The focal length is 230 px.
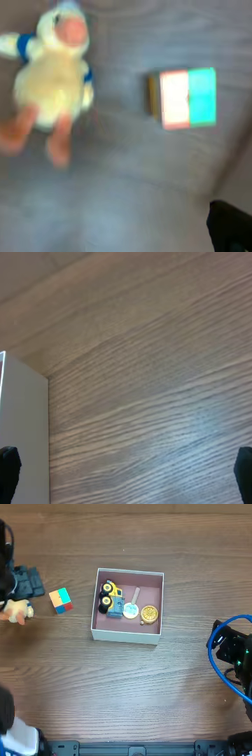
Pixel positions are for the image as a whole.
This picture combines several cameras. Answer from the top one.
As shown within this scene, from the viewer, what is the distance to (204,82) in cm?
22.3

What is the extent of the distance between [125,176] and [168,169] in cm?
5.5

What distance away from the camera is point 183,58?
0.264 meters

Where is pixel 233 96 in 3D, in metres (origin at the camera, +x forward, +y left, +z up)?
(0.282, -0.124, 0.035)

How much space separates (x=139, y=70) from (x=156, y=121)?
0.064 metres

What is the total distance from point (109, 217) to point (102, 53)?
0.208 metres

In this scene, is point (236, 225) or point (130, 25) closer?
point (236, 225)

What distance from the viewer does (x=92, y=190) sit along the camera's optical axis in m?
0.288

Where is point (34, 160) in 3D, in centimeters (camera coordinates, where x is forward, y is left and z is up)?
(27.0, 11.3, -4.3)

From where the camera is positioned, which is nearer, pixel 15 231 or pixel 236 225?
pixel 236 225

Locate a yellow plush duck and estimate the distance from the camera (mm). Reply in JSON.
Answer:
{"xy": [52, 80], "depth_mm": 196}

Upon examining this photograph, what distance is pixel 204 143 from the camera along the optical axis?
29.1cm

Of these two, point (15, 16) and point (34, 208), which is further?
point (34, 208)

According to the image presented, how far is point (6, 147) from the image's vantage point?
0.595ft

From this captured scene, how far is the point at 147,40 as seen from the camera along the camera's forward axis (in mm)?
255

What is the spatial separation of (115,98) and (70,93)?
73mm

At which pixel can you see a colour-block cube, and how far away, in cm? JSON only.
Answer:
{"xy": [187, 98], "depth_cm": 22.4}

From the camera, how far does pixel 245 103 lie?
285 millimetres

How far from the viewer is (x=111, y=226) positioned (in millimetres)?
303
